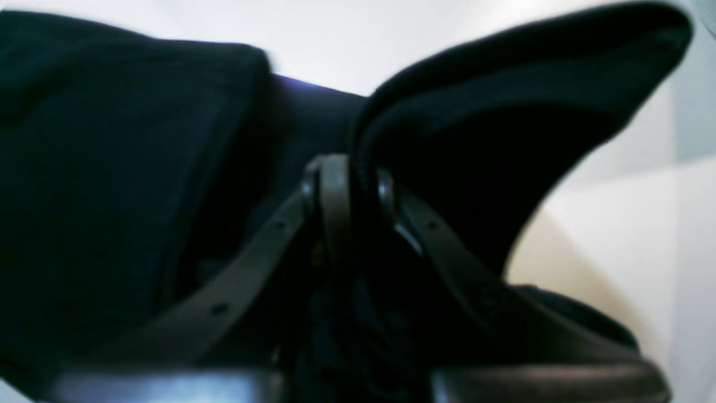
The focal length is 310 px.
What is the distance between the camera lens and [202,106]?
7.60 inches

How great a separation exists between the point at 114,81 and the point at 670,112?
0.410 metres

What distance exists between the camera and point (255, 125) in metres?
0.196

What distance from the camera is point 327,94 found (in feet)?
0.668

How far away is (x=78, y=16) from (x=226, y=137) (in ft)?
0.461

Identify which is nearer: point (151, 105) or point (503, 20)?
point (151, 105)

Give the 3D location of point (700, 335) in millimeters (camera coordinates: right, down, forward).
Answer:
(230, 90, 202)

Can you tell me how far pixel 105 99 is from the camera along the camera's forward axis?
193 mm

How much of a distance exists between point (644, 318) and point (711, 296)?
6.0 centimetres

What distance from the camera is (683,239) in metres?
0.218

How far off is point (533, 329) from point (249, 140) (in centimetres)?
18.3

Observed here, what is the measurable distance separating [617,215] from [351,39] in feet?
0.756

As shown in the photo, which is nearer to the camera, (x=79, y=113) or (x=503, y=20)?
(x=79, y=113)

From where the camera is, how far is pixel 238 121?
190 millimetres

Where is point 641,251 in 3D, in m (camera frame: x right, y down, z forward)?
(0.198, 0.035, 0.212)

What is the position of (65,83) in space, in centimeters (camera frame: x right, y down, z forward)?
(-18.6, -7.5, 19.1)

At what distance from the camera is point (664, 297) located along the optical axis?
0.674 feet

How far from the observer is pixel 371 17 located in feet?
0.771

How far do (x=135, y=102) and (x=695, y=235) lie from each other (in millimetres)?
399

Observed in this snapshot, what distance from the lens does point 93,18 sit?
0.206 meters
